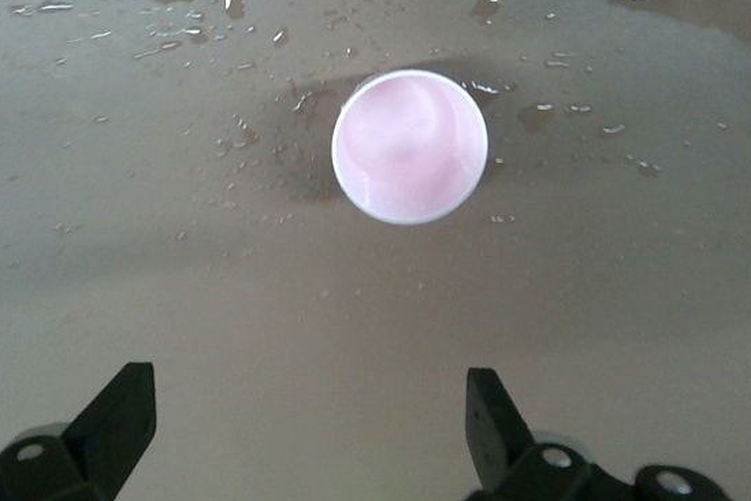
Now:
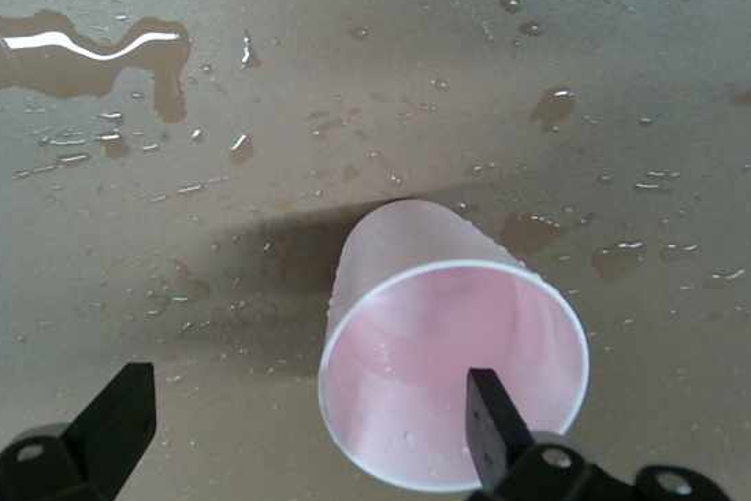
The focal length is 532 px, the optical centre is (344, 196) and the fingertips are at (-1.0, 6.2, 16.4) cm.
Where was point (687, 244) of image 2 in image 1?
[583, 106]
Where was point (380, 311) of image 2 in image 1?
[366, 133]
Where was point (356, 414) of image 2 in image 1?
[359, 187]
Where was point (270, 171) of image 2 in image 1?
[299, 52]
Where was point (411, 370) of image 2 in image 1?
[391, 176]
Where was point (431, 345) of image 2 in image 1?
[402, 168]
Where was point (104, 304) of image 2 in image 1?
[187, 149]
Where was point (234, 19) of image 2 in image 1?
out of view
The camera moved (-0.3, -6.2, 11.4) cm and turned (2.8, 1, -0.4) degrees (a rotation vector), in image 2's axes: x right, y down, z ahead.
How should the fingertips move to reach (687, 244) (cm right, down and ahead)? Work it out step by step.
Match in image 1: (583, 106)
Lens distortion: small
Corrected for the turn = (583, 106) rotated by (-2.8, -1, 0.4) degrees = (571, 135)
Shift in x = 571 − 687 = -116 px
Pixels from centre = 571 − 344 = 227 px
Depth = (focal length × move right − pixels from centre × move ahead) / shift = (532 × (-0.3) − 227 × 11.4) / (-116) = (-159.6 − 2587.8) / (-116) = -2747.4 / (-116) = 23.7 cm
Right of the camera = (x − centre x) × depth / focal length = (687 − 344) × 23.7 / 532 = 15.3 cm
Down from the camera = (y − centre y) × depth / focal length = (244 − 196) × 23.7 / 532 = 2.1 cm
Offset = (right, down, depth) − fingertips = (15.3, 2.1, 23.7) − (-1.0, 6.2, 16.4) = (16.3, -4.1, 7.3) cm
Between the fingers? no
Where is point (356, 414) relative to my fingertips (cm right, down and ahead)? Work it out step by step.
Match in image 1: (359, 187)
Lens distortion: small
Corrected for the turn = (359, 187) rotated by (-2.8, -1, 0.4) degrees = (350, 213)
Shift in y = 213 − 414 = -201 px
Pixels from centre = 213 − 196 = 17 px
Depth = (focal length × move down − pixels from centre × move ahead) / shift = (532 × (-6.2) − 17 × 11.4) / (-201) = (-3298.4 − 193.8) / (-201) = -3492.2 / (-201) = 17.4 cm
Right of the camera = (x − centre x) × depth / focal length = (356 − 344) × 17.4 / 532 = 0.4 cm
Down from the camera = (y − centre y) × depth / focal length = (414 − 196) × 17.4 / 532 = 7.1 cm
Offset = (right, down, depth) − fingertips = (0.4, 7.1, 17.4) − (-1.0, 6.2, 16.4) = (1.4, 0.9, 1.0) cm
Between the fingers? maybe
